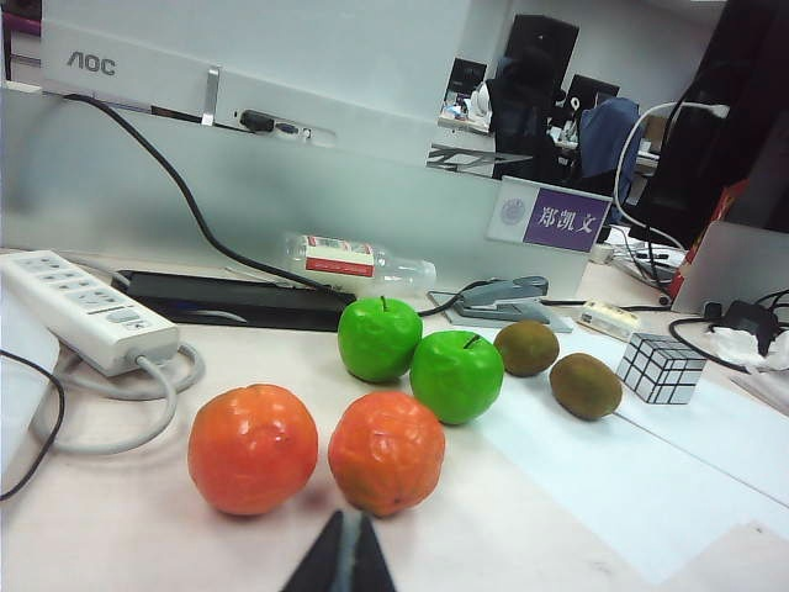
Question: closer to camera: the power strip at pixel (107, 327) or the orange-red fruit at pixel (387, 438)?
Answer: The orange-red fruit.

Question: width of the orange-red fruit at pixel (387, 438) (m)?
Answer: 0.07 meters.

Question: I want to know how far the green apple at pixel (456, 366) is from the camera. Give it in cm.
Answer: 46 centimeters.

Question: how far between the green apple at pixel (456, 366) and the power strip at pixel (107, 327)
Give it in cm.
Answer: 27 centimeters.

